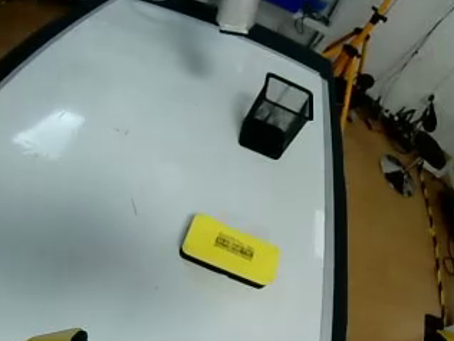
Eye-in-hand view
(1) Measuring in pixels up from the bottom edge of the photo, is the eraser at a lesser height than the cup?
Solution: yes
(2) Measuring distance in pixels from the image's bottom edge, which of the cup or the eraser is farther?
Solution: the cup
